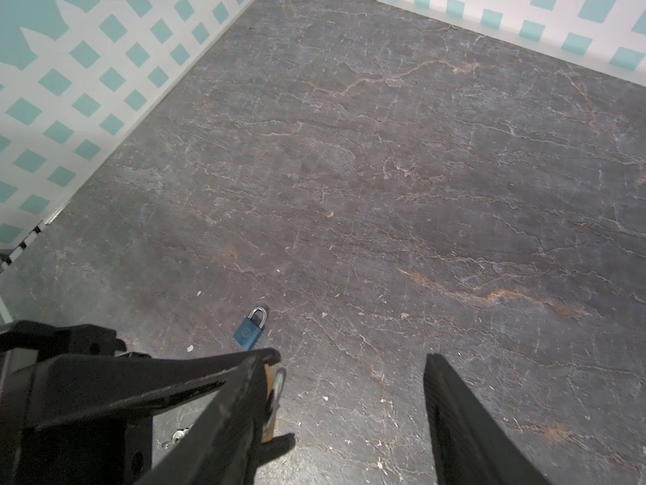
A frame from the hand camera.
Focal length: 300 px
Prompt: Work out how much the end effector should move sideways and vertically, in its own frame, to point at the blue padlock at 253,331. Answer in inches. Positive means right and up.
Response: (-3.9, -7.1)

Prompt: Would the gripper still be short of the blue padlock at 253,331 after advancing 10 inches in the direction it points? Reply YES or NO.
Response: NO

